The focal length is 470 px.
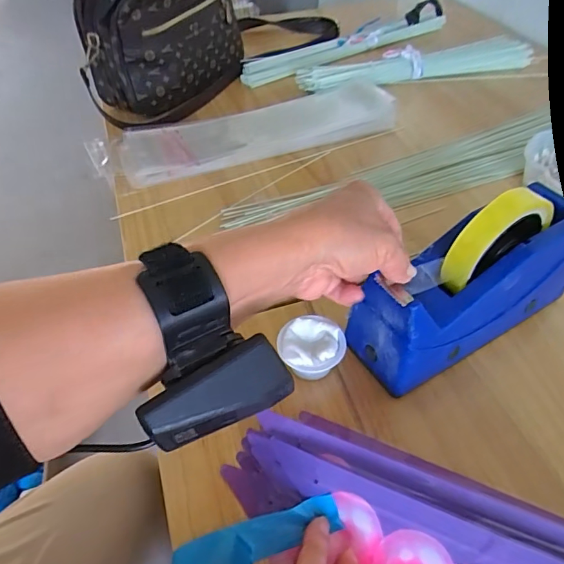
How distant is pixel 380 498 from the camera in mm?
303

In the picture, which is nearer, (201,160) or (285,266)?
(285,266)

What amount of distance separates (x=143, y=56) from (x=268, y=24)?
0.375 metres

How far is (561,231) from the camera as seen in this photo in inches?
14.44

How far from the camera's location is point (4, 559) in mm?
310

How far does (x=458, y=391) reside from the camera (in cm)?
38.0

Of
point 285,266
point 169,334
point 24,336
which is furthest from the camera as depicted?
point 285,266

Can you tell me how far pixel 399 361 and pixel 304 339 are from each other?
0.258 ft

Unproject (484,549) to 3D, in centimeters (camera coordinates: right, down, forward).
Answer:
(11.7, 15.5, 27.4)

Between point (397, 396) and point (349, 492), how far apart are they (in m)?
0.094

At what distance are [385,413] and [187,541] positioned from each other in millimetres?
169

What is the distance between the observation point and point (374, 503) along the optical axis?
0.994 ft

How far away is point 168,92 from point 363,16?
515 millimetres

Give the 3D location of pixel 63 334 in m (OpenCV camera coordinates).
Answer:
(-0.092, 0.022, 0.200)

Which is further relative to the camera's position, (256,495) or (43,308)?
(256,495)

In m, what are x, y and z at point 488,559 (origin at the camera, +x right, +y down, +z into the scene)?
(0.119, 0.159, 0.272)

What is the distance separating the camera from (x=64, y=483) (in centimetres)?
35.6

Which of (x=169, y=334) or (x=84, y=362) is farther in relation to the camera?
(x=169, y=334)

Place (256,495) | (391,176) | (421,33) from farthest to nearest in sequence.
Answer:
(421,33)
(391,176)
(256,495)

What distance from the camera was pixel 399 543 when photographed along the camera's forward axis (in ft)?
0.962

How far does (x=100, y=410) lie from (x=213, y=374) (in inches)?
2.05

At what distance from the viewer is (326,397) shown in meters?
0.389

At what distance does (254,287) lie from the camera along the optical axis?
250 mm
